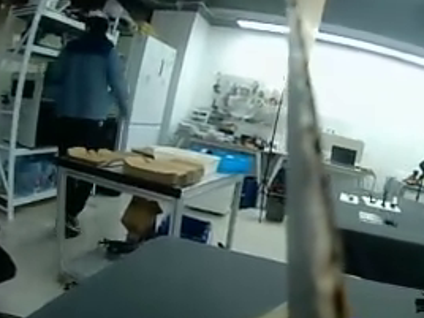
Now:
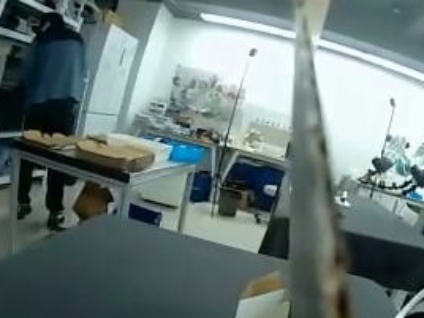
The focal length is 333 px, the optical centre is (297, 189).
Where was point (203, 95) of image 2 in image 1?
[245, 102]
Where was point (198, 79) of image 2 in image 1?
[239, 86]
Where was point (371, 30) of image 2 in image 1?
[408, 30]
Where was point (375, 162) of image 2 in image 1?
[423, 165]
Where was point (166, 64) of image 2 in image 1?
[206, 72]
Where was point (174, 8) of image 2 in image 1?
[210, 17]
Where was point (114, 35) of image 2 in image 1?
[152, 46]
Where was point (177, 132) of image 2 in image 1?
[221, 139]
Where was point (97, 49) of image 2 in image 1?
[136, 61]
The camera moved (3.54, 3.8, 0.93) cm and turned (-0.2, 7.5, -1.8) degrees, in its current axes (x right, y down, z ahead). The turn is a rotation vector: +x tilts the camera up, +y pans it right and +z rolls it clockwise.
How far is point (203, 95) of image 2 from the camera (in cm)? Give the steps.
Match in image 1: (245, 102)
Lens distortion: too large to triangulate
Depth by eye ≈ 458.5 cm
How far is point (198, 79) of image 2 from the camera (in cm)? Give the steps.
Match in image 1: (239, 86)
Lens distortion: too large to triangulate
Depth by eye ≈ 456.4 cm
